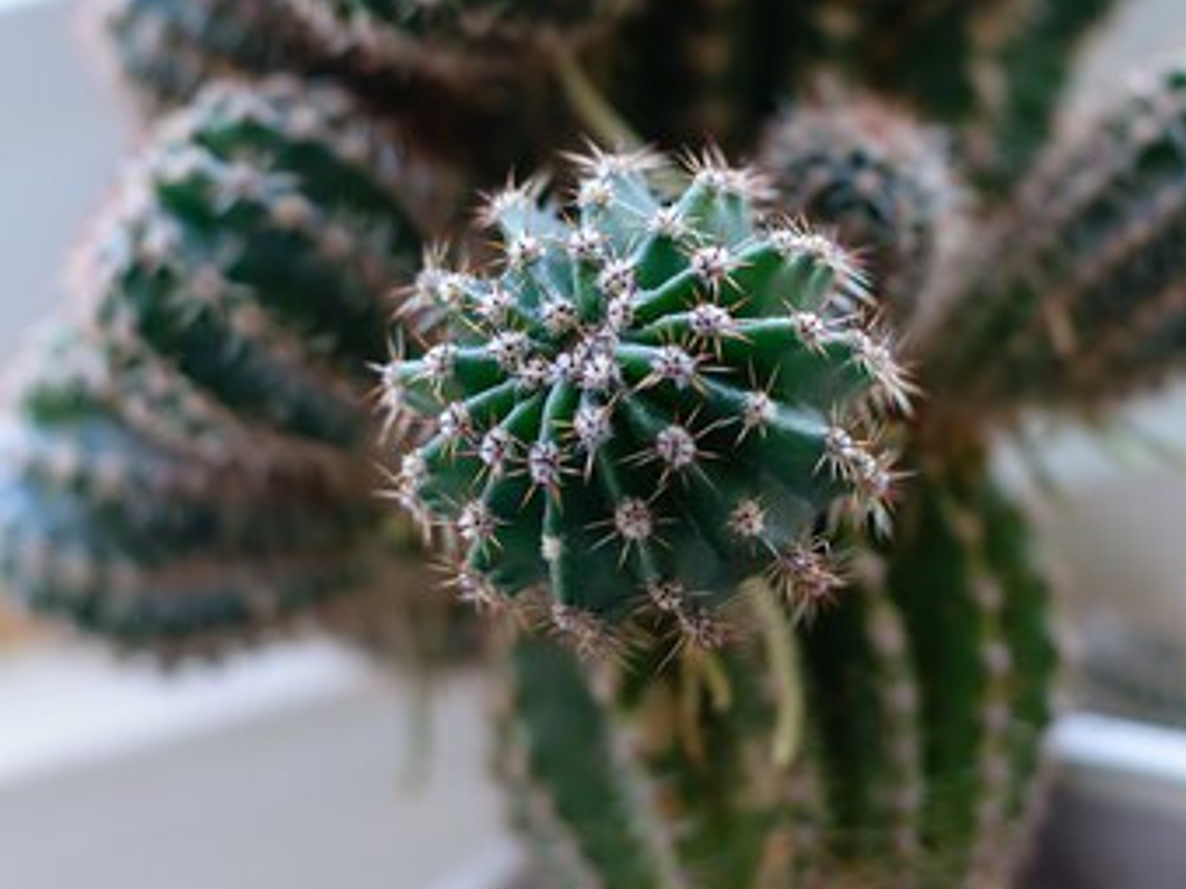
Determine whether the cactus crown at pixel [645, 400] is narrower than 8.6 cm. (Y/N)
Y.
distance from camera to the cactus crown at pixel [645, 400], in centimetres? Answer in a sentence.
Looking through the camera, the cactus crown at pixel [645, 400] is about 29.3 cm away.
